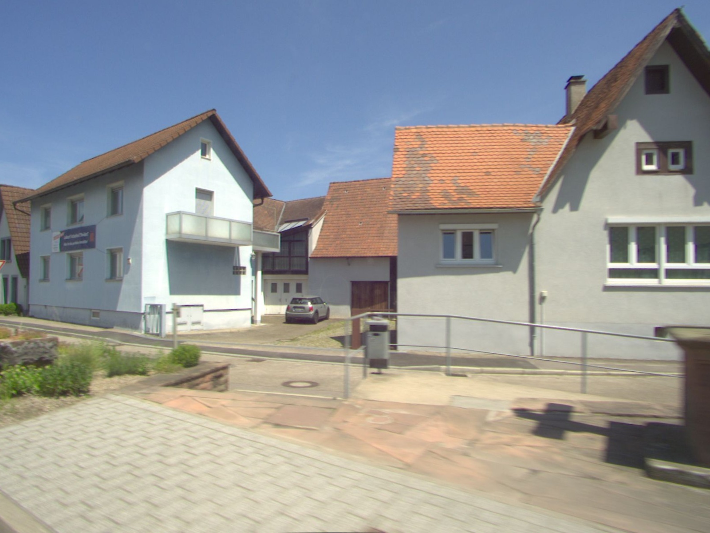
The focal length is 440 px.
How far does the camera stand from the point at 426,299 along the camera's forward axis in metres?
13.2

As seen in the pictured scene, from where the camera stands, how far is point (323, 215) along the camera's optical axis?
95.9 feet

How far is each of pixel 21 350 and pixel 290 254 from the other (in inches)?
877

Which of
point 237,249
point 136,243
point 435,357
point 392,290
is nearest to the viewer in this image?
point 435,357

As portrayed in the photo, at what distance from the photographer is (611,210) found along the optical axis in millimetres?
12806

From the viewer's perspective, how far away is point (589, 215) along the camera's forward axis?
42.1ft

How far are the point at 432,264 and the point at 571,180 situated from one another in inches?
181

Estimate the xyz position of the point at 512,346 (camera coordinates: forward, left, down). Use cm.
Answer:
(1281, -453, 222)

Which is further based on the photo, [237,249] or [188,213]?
[237,249]

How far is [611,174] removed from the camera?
509 inches

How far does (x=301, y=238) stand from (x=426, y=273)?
22534 millimetres

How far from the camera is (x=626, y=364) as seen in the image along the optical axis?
1180 cm

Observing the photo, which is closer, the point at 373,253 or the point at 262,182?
the point at 262,182

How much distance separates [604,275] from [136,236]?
16.2 metres

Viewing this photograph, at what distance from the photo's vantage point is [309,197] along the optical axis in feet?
112

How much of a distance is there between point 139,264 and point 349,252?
12879 millimetres

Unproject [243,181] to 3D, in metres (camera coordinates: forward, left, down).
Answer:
(20.54, 5.32, -3.88)

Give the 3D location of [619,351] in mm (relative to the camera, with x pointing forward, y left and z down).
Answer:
(12558, -7376, 2290)

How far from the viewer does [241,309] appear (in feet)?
66.6

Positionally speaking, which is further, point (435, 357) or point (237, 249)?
point (237, 249)

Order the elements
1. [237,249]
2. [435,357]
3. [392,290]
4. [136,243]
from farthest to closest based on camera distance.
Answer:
[392,290] → [237,249] → [136,243] → [435,357]

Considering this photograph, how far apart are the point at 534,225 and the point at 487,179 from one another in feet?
6.61

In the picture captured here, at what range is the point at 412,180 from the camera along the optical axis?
1409cm
